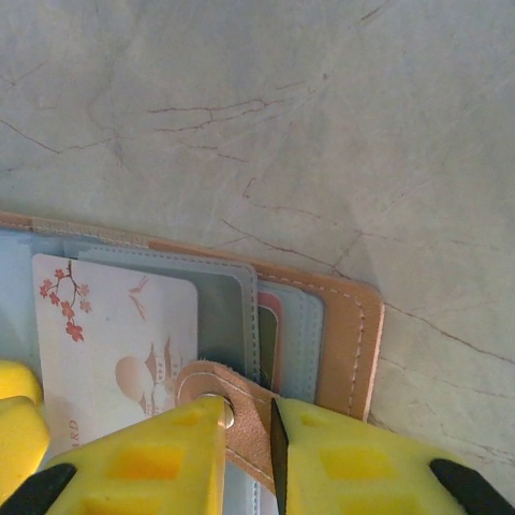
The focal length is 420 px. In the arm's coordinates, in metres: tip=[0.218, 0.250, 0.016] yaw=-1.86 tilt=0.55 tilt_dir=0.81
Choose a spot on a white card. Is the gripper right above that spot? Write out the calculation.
White card: at (117, 327)
Where the gripper would land: (253, 416)
Offset right in the picture: about -0.039 m
Offset up in the picture: about 0.015 m
Picture right, in the arm's axes = (cos(yaw), sin(yaw)) = (cos(-1.86), sin(-1.86)) = (-0.285, -0.958)
Picture up, in the arm's axes = (-sin(yaw), cos(yaw)) = (0.958, -0.285)
Move = offset right * picture right + offset up * picture up = -0.039 * (-0.285, -0.958) + 0.015 * (0.958, -0.285) = (0.025, 0.033) m
Goal = tip + move = (0.218, 0.250) + (0.025, 0.033) = (0.243, 0.283) m
Distance to move = sqrt(0.025^2 + 0.033^2) = 0.041 m
Lined up (within 0.02 m)? 0.041 >= 0.02, so no
